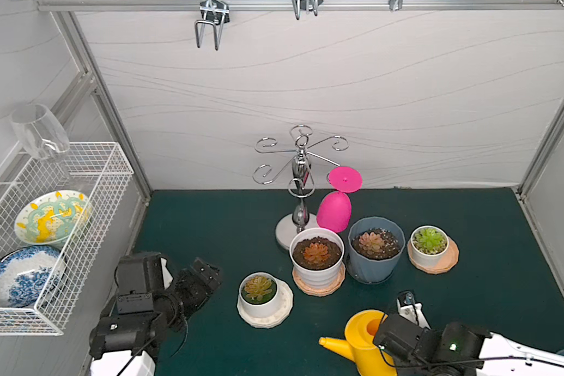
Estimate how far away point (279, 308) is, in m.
0.975
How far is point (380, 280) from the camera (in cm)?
101.0
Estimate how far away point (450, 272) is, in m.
1.049
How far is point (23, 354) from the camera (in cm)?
73.7
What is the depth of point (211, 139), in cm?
112.4
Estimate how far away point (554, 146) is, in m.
1.125
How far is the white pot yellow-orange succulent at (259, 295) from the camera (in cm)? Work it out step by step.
Edges: (238, 295), (280, 295)
Physical size ≈ 9.8 cm
Apparent size = 280 - 238 = 42 px
Focal length ≈ 400 px
Depth = focal length * physical size / apparent size = 400 * 9.8 / 42 = 93.3 cm
